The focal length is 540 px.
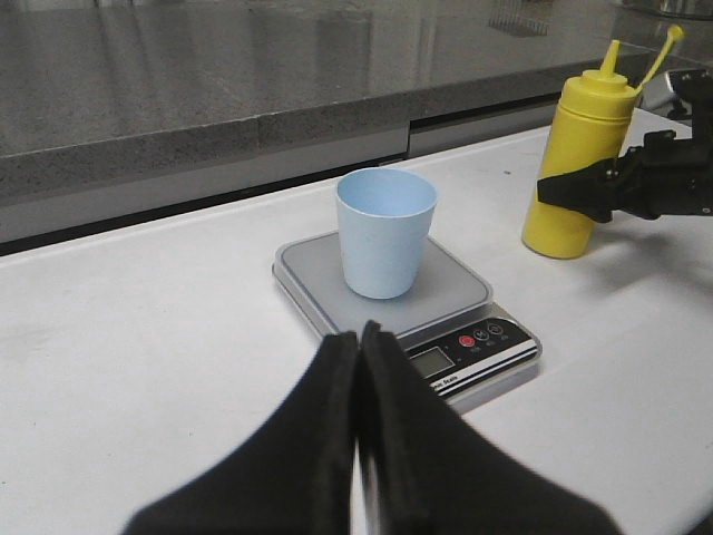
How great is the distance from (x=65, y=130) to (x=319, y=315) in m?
0.318

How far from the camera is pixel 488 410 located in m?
0.387

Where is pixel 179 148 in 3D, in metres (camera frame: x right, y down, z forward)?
(-0.179, -0.095, 0.553)

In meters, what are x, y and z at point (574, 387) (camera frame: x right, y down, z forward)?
(0.161, 0.107, 0.409)

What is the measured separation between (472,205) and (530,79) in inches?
10.69

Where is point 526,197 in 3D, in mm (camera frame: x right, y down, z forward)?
(203, -54, 660)

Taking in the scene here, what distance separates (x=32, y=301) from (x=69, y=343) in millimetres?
72

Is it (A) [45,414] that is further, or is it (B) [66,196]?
(B) [66,196]

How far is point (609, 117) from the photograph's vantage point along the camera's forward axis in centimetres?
46.7

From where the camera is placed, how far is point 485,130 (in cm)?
80.6

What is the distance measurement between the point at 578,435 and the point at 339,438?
348mm

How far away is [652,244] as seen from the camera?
581mm

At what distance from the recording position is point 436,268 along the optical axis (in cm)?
46.8

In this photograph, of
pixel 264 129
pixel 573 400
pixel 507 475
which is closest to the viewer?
pixel 507 475

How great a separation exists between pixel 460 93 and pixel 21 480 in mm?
626

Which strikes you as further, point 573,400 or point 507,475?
point 573,400

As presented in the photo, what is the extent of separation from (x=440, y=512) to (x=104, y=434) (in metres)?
0.359

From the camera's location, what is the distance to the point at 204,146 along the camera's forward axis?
567mm

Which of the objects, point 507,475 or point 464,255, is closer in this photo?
point 507,475

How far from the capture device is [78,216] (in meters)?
0.545

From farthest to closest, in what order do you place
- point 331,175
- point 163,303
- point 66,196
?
1. point 331,175
2. point 66,196
3. point 163,303

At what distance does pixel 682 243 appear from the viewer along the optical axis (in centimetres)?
58.5

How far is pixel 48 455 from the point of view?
1.128 feet
